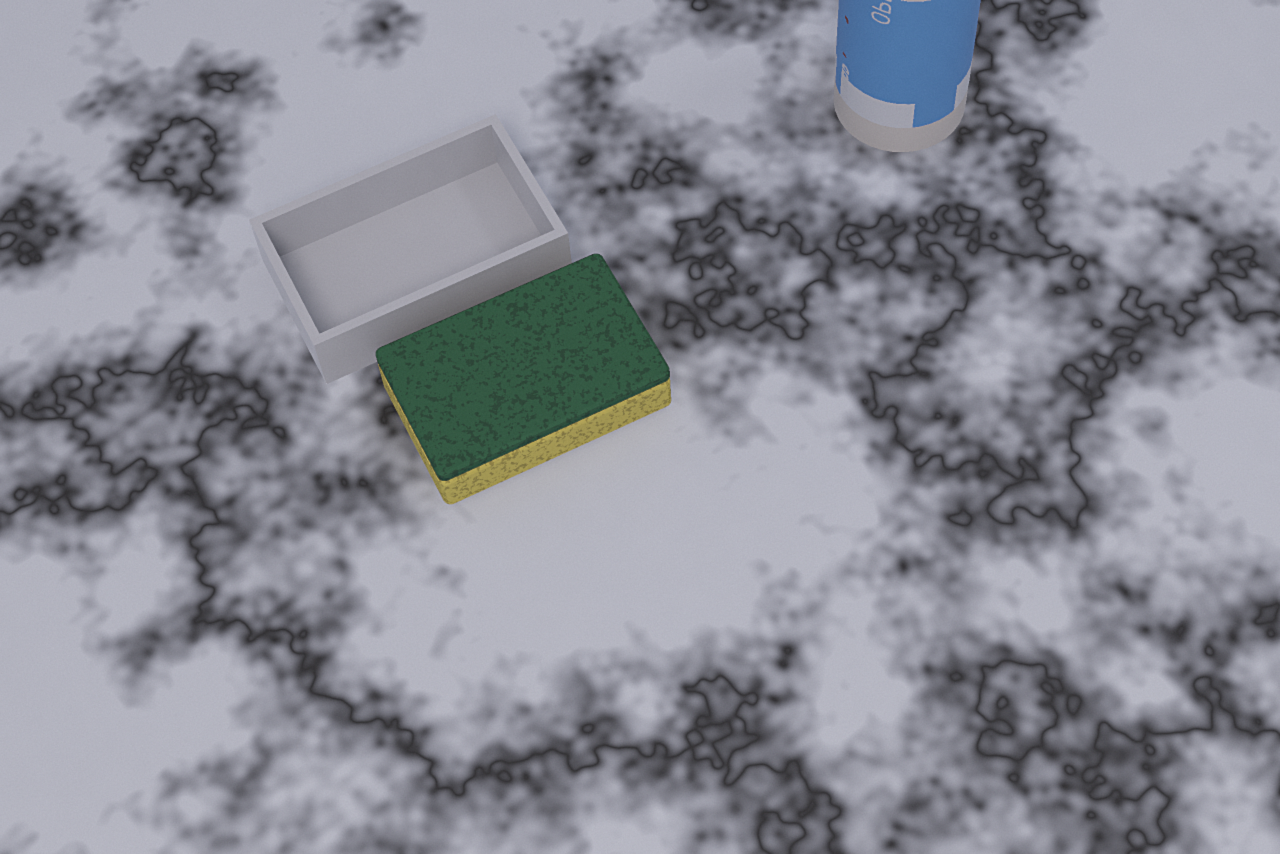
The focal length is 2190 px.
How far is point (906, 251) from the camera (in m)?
0.807
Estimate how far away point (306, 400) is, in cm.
78.6
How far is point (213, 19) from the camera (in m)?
0.876
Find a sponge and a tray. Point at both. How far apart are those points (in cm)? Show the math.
Sponge: pixel (524, 377), depth ≈ 75.9 cm
Tray: pixel (409, 244), depth ≈ 81.4 cm
Difference in the image plane ≈ 6.8 cm
Depth difference = 81.4 - 75.9 = 5.5 cm
Distance = √(difference in the image plane² + depth difference²) = √(6.8² + 5.5²) = 8.7 cm
